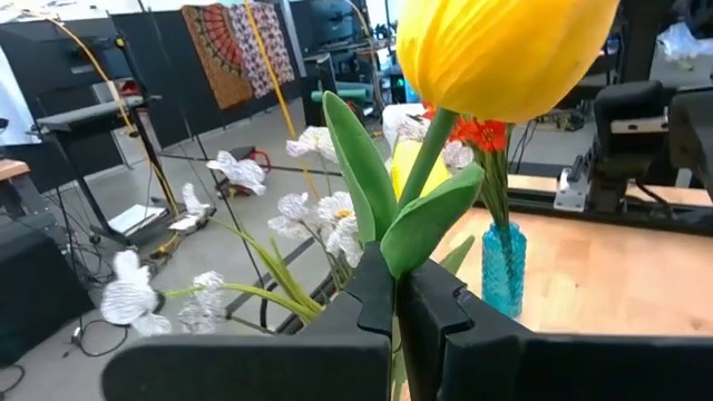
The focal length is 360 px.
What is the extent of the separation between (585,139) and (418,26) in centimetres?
362.3

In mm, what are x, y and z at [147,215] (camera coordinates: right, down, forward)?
(-1595, 87, 2700)

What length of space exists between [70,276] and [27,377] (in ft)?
1.717

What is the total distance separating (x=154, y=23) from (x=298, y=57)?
172.2 cm

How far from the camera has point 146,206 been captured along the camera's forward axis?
285.3 cm

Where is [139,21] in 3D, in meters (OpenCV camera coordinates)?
(-2.388, -1.982, 3.883)

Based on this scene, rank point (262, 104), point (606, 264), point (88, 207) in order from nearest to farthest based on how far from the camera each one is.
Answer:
1. point (606, 264)
2. point (88, 207)
3. point (262, 104)

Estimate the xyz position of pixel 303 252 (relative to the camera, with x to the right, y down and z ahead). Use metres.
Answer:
(-0.358, 0.311, 2.322)

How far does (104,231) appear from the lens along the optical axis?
2.601 m

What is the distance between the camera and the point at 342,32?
451.9 centimetres

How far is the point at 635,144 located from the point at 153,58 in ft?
15.760

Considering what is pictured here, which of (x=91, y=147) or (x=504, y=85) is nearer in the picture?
(x=504, y=85)

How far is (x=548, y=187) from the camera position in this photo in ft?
2.690

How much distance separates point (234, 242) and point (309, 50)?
3.257 meters

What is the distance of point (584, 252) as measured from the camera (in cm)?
60.7

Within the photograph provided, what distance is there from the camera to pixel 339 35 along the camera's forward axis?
14.919ft

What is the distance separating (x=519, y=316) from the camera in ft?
1.652

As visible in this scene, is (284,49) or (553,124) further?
(284,49)

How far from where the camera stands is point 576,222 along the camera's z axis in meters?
0.689

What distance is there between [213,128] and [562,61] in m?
5.231

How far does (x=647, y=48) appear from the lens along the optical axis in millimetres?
521

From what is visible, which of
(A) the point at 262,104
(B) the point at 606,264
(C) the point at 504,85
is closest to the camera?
(C) the point at 504,85

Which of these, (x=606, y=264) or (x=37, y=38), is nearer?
(x=606, y=264)
